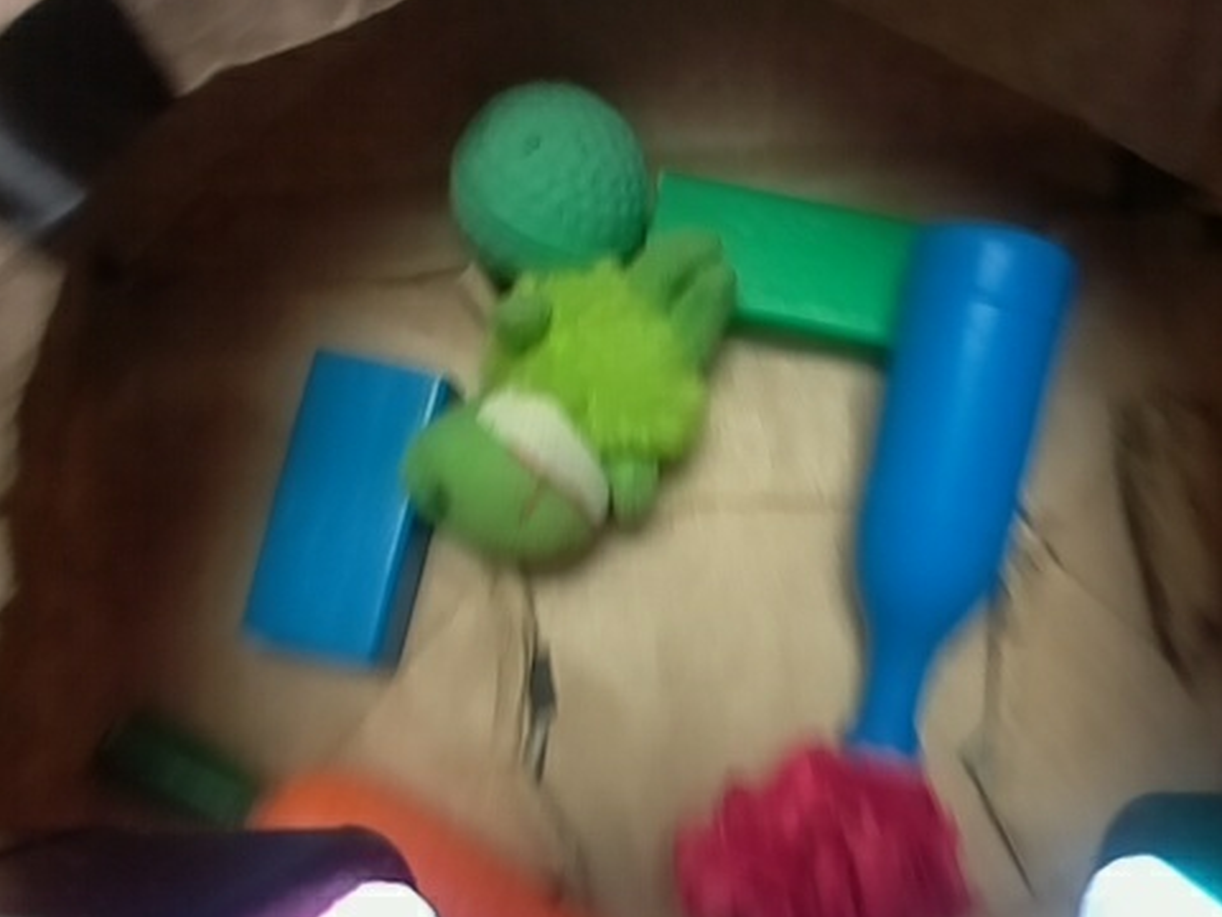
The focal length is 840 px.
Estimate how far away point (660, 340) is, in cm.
16.6
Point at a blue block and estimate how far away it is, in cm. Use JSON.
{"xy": [347, 505], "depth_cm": 16.8}
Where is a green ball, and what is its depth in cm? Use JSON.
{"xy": [548, 177], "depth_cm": 15.8}
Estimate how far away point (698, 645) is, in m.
0.185
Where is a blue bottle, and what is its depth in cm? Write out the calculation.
Location: (953, 444)
Endpoints: (873, 747), (1003, 229)
Span in the image = sqrt((1003 - 873)^2 + (747 - 229)^2) = 534 px
Physical span: about 10.7 cm
Distance from the camera = focal length * physical span / span in the image = 840 * 10.7 / 534 = 16.8 cm
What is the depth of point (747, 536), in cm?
18.9
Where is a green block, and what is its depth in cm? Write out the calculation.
Location: (790, 253)
Endpoints: (764, 331), (793, 197)
Span in the image = sqrt((793 - 764)^2 + (331 - 197)^2) = 137 px
Physical span: about 3.0 cm
Distance from the camera = focal length * physical span / span in the image = 840 * 3.0 / 137 = 18.4 cm
